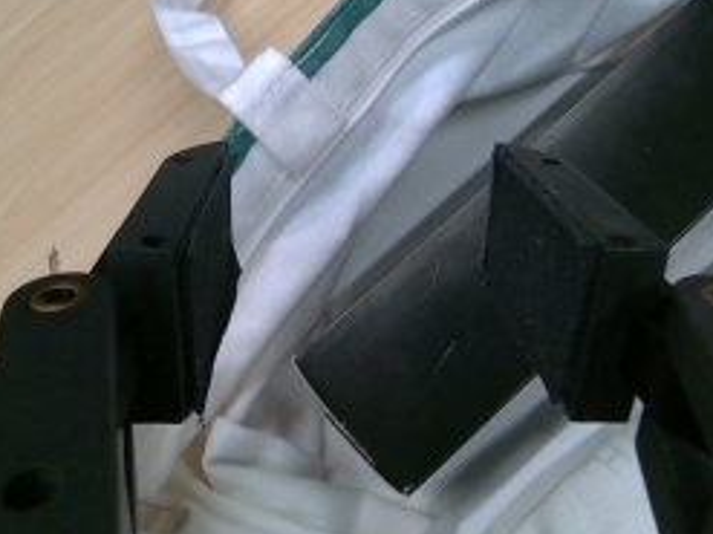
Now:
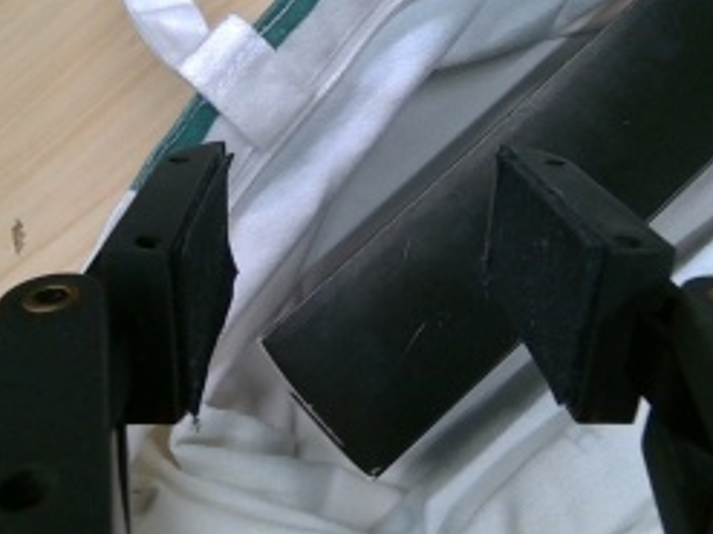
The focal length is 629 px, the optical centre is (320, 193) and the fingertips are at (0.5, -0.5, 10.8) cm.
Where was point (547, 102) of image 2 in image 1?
[569, 130]
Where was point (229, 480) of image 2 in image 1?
[260, 501]
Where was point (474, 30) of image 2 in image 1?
[498, 63]
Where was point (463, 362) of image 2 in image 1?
[493, 381]
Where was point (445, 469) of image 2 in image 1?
[476, 494]
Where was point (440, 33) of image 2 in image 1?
[465, 66]
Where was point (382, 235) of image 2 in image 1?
[411, 257]
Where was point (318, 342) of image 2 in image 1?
[350, 360]
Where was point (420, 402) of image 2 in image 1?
[450, 420]
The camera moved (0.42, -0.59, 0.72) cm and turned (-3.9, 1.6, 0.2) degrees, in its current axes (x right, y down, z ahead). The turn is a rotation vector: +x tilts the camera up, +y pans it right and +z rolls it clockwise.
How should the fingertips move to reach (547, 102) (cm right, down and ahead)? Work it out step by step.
Same point in image 1: (569, 130)
Lens distortion: small
Corrected for the turn = (569, 130) rotated by (3.9, -1.6, -0.2) degrees = (551, 86)
Disparity in y = 86 - 102 = -16 px
Pixels from centre = 86 - 193 = -107 px
Depth = (focal length * move down - pixels from centre * move ahead) / disparity = (629 * (-0.59) - (-107) * 0.72) / (-16) = (-371.11 - (-77.04)) / (-16) = -294.07 / (-16) = 18.4 cm
Right of the camera = (x - centre x) * depth / focal length = (547 - 320) * 18.4 / 629 = 6.6 cm
Down from the camera = (y - centre y) * depth / focal length = (102 - 193) * 18.4 / 629 = -2.7 cm
From the fingertips = (right, down, depth) - fingertips = (6.6, -2.7, 18.4) - (0.5, -0.5, 10.8) = (6.1, -2.2, 7.6) cm
If I closed now, would that point be between the fingertips? no
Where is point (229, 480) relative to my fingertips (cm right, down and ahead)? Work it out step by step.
Same point in image 1: (260, 501)
Lens distortion: small
Corrected for the turn = (260, 501) rotated by (3.9, -1.6, -0.2) degrees = (245, 451)
Disparity in y = 451 - 480 = -29 px
Pixels from centre = 451 - 193 = 258 px
Depth = (focal length * move down - pixels from centre * move ahead) / disparity = (629 * (-0.59) - 258 * 0.72) / (-29) = (-371.11 - 185.76) / (-29) = -556.87 / (-29) = 19.2 cm
Right of the camera = (x - centre x) * depth / focal length = (229 - 320) * 19.2 / 629 = -2.8 cm
Down from the camera = (y - centre y) * depth / focal length = (480 - 193) * 19.2 / 629 = 8.8 cm
From the fingertips = (right, down, depth) - fingertips = (-2.8, 8.8, 19.2) - (0.5, -0.5, 10.8) = (-3.3, 9.3, 8.4) cm
If I closed now, would that point be between the fingertips? no
